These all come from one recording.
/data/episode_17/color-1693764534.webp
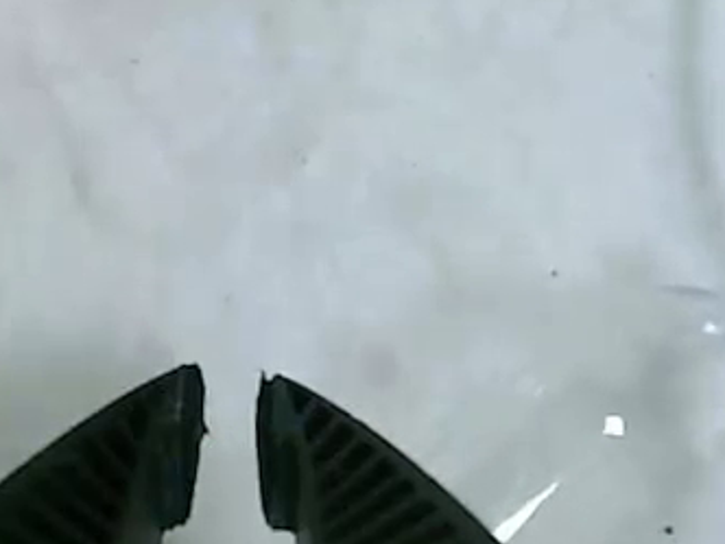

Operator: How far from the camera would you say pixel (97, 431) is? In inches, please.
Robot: 4.8
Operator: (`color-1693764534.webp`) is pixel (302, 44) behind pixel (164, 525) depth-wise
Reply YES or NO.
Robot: YES
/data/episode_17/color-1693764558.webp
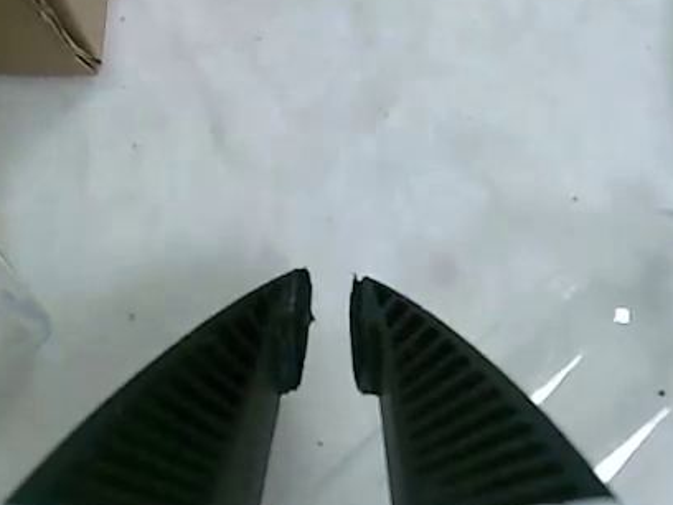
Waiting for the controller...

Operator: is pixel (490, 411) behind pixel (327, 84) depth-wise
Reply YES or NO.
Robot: NO
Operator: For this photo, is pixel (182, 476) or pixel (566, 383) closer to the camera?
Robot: pixel (182, 476)
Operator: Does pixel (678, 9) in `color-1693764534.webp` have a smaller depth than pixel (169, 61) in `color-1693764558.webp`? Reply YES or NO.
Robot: NO
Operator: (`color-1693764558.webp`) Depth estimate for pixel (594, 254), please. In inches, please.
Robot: 7.7
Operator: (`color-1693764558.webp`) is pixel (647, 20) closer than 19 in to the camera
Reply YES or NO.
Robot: YES
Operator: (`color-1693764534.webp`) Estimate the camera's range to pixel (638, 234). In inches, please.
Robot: 8.4
